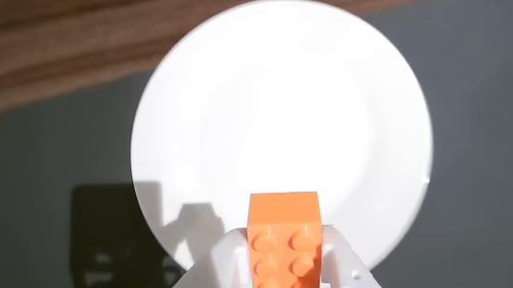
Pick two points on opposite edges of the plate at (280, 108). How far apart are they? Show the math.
True size ~ 17.4 cm
Edges: (132, 134), (431, 134)
Apparent size = 431 - 132 = 299 px
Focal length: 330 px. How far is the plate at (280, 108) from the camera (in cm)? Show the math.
Distance from the camera = focal length * true size / apparent size = 330 * 17.4 / 299 = 19.2 cm
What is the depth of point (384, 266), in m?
0.174
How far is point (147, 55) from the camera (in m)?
0.243
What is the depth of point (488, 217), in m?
0.177
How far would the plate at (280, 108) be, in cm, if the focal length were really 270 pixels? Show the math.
Distance from the camera = focal length * true size / apparent size = 270 * 17.4 / 299 = 15.7 cm
